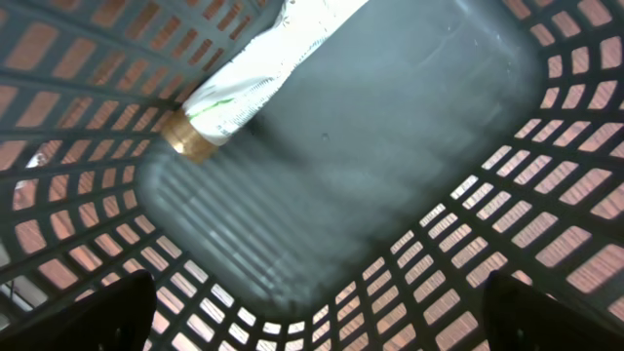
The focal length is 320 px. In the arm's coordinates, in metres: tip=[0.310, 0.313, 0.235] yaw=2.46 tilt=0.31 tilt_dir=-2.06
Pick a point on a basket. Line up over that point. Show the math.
Basket: at (230, 224)
Where the gripper would land: (325, 176)
Gap right in the image ≈ -0.096 m
Gap up in the image ≈ -0.050 m
Image right, in the arm's axes = (cos(yaw), sin(yaw)) = (cos(2.46), sin(2.46)) = (-0.777, 0.630)
Image up, in the arm's axes = (-sin(yaw), cos(yaw)) = (-0.630, -0.777)
Move = gap right × image right + gap up × image up = -0.096 × (-0.777, 0.630) + (-0.050) × (-0.630, -0.777) = (0.106, -0.022) m
Goal = tip + move = (0.310, 0.313) + (0.106, -0.022) = (0.416, 0.291) m
Distance to move = √(0.106² + (-0.022)²) = 0.108 m
Lined up to begin with (within 0.02 m)? 0.108 ≥ 0.02, so no
